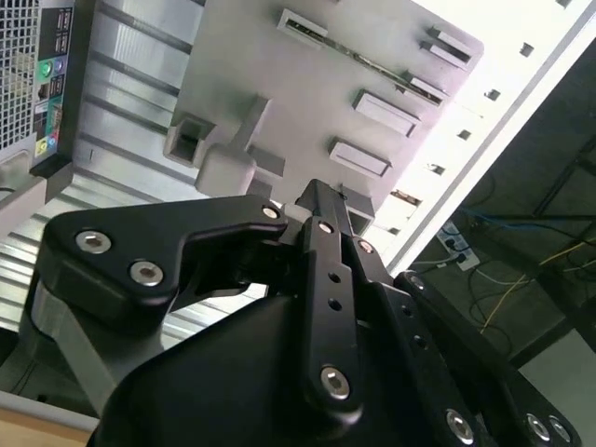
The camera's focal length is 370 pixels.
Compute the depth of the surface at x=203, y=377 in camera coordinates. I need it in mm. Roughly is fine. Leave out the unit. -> 62
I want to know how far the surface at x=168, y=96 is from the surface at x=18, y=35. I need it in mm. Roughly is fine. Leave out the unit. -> 114
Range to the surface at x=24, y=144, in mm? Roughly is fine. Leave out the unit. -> 291
